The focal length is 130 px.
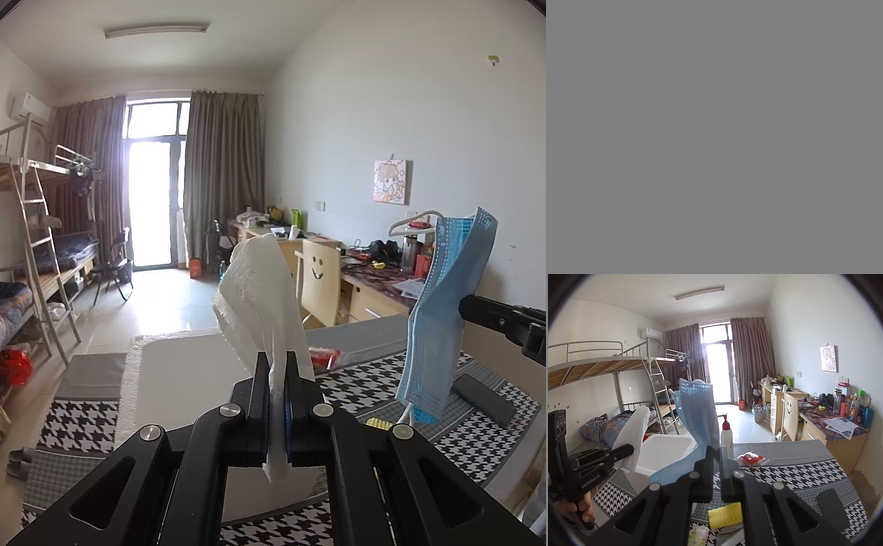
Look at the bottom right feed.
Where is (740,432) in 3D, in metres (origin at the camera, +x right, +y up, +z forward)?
(0.443, -0.284, 2.290)

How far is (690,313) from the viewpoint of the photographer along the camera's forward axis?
287.5 centimetres

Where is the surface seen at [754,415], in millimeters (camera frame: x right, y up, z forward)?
(800, 34, 2564)

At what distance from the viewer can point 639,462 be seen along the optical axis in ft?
0.959

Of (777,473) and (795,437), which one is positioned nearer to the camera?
(777,473)

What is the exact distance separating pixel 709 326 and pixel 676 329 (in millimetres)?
1082

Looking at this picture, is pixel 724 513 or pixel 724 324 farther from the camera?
pixel 724 324

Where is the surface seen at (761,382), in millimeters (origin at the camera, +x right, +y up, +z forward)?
(1119, 853, 2984)

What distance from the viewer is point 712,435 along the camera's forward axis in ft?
0.359

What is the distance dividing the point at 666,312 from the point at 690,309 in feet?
2.203

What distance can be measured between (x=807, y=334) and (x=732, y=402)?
2.997 meters

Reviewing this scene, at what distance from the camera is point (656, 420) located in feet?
6.656

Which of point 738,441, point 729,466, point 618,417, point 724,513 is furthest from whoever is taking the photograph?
point 738,441

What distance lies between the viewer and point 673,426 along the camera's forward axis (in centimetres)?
270.3

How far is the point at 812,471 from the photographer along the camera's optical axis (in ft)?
1.085

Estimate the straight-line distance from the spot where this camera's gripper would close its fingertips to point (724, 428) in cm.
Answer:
28.3

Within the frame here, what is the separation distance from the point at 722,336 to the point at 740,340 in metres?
0.618

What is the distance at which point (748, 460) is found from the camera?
17.34 inches

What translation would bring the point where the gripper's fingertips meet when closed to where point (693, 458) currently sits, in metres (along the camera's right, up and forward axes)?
(-0.026, -0.010, 0.009)

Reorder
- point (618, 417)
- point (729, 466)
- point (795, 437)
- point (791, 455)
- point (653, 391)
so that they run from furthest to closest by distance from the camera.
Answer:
1. point (653, 391)
2. point (618, 417)
3. point (795, 437)
4. point (791, 455)
5. point (729, 466)

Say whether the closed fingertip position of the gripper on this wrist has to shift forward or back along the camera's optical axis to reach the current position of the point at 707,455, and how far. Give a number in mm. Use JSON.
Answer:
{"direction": "back", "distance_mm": 28}

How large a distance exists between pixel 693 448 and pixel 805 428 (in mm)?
909

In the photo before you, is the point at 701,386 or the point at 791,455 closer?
the point at 701,386

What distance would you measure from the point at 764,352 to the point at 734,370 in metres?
1.057

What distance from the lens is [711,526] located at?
0.215 meters

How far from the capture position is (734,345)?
3.256 meters

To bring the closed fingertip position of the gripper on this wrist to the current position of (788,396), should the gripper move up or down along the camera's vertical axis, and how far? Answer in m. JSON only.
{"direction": "up", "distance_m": 0.225}
